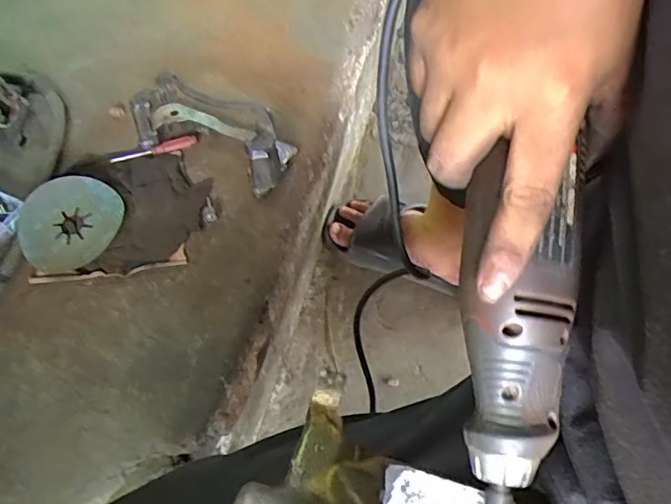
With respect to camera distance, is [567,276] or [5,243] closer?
[567,276]

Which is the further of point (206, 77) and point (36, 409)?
point (206, 77)

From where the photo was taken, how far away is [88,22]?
0.812 metres

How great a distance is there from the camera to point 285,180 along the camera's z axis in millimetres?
615

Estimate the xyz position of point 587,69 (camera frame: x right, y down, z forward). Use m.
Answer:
(0.088, -0.063, 0.191)

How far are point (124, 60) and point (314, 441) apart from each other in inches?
27.15

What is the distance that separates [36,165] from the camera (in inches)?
26.00

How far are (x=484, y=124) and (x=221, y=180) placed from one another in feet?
1.525

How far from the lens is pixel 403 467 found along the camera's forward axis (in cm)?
24.0

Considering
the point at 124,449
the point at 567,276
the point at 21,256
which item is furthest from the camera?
the point at 21,256

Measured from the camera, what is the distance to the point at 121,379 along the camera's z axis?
50.5 cm

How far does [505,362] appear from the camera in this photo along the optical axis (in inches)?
8.75

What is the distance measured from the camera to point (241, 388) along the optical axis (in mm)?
520

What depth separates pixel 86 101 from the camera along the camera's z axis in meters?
0.689

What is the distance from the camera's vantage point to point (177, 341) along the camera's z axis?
20.40 inches

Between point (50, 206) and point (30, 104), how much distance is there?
193 millimetres

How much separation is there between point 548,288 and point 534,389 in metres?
0.042

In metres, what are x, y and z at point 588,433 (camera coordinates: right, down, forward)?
(0.107, 0.076, 0.232)

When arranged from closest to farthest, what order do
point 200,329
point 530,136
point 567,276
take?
point 530,136
point 567,276
point 200,329

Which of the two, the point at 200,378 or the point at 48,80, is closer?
the point at 200,378

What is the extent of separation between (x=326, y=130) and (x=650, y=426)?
1.799ft

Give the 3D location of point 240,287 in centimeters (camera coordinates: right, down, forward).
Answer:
(-9.6, 3.6, 55.4)

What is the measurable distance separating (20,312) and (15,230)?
0.101 m
